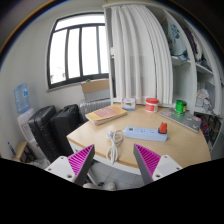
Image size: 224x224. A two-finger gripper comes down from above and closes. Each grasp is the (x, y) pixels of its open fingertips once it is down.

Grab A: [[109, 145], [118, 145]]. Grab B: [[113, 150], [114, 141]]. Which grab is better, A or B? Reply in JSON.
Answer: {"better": "A", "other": "too_narrow"}

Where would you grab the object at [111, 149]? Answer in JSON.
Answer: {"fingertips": [[108, 145], [119, 146]]}

